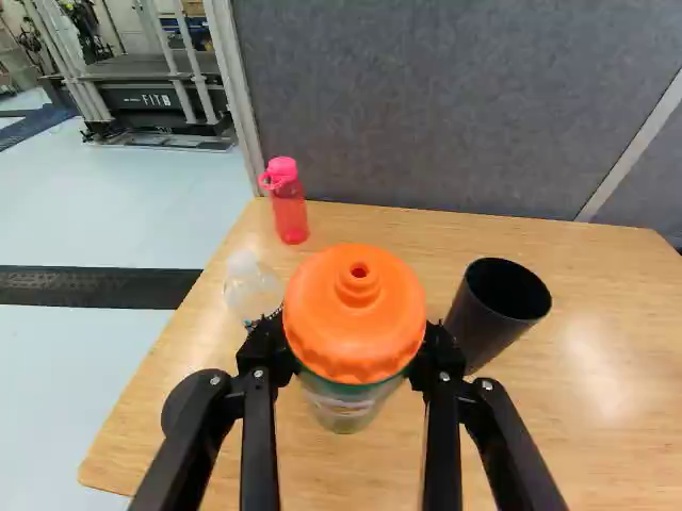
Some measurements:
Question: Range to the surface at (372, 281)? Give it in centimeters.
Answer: I'd say 10.3 centimetres.

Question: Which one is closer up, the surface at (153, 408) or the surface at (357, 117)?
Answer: the surface at (153, 408)

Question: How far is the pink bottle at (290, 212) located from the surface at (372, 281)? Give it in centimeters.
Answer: Around 42.6 centimetres.

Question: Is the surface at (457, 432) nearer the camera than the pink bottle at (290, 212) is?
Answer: Yes

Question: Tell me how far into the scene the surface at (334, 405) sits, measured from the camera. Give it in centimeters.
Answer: Roughly 13.2 centimetres.

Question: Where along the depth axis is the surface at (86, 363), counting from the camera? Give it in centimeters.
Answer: Looks like 105.8 centimetres.

